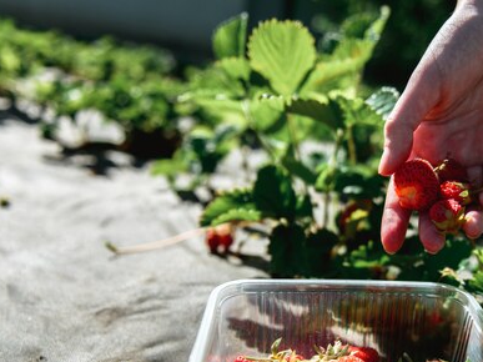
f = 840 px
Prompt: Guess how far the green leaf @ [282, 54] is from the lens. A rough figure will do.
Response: Its depth is about 0.59 m.

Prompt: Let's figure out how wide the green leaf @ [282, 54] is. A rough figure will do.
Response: Best guess: 0.05 m.

